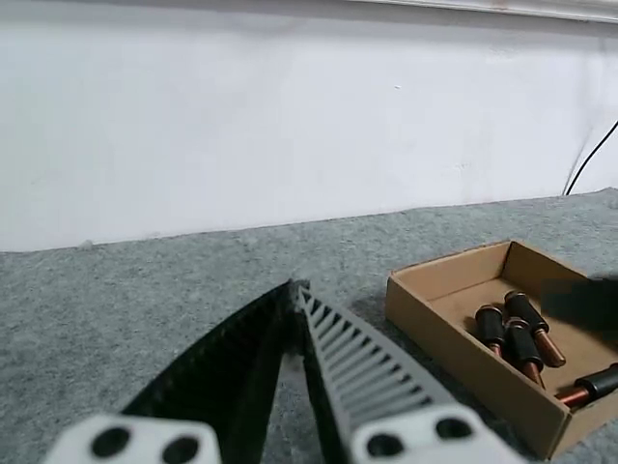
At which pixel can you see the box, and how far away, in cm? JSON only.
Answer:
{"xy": [454, 349], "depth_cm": 29.6}

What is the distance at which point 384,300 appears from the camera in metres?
0.383

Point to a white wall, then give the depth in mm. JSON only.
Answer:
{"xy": [291, 116], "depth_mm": 460}

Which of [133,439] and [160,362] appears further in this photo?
[160,362]

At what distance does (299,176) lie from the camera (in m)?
0.495

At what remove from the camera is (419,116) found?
0.515m

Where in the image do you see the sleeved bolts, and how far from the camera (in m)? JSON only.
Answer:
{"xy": [512, 330], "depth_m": 0.332}

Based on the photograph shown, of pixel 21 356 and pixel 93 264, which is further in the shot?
pixel 93 264

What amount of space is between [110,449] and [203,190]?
15.97 inches

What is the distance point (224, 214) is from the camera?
483 millimetres

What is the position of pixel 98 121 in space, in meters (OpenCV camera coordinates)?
(-0.192, -0.101, 0.400)

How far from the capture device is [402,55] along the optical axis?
1.551 ft

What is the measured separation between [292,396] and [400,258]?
8.56 inches

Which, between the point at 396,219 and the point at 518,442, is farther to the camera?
the point at 396,219

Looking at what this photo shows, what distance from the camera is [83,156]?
408 mm

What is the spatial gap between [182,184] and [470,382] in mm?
325

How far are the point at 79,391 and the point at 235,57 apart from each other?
1.016 ft

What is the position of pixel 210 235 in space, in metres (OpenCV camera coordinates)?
(-0.107, 0.004, 0.473)

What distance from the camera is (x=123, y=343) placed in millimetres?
317

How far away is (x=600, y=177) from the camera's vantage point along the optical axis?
67.7 cm
